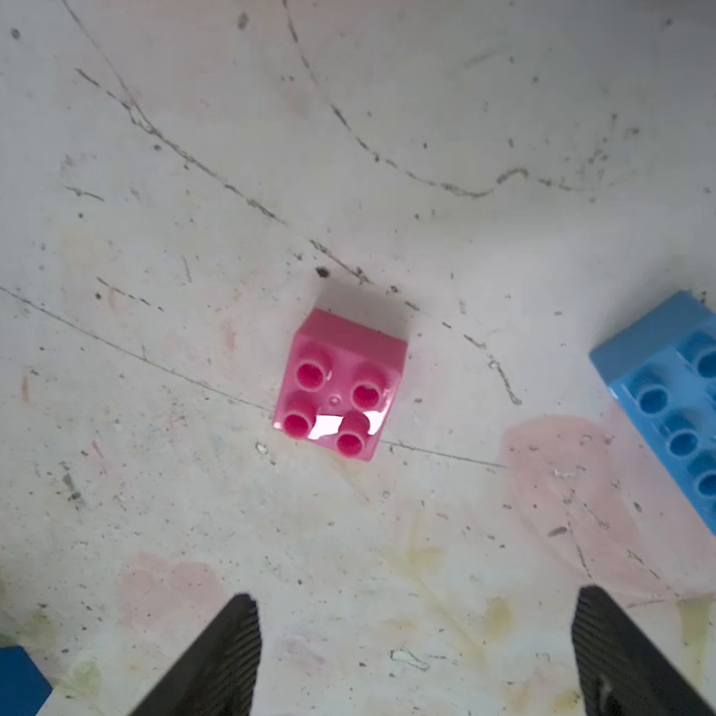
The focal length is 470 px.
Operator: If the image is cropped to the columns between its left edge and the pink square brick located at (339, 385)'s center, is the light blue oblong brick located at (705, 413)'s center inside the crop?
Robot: No
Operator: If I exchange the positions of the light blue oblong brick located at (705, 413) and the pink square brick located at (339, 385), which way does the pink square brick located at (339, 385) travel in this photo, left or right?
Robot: Right
